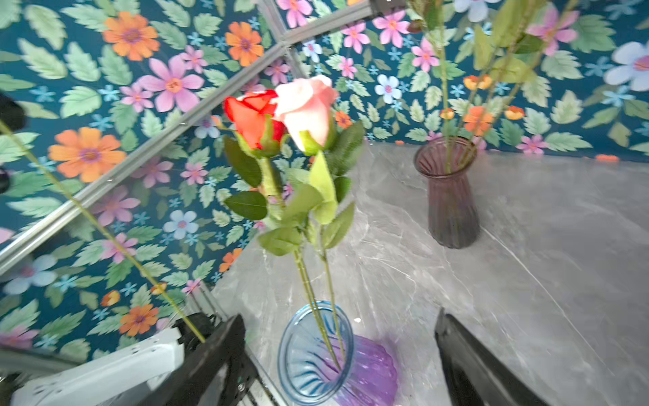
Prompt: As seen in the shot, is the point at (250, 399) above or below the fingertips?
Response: below

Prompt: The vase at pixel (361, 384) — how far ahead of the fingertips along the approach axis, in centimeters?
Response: 12.5

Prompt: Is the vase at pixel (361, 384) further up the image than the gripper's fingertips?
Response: no

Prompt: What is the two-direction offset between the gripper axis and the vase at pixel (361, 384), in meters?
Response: right: 0.039 / down: 0.294

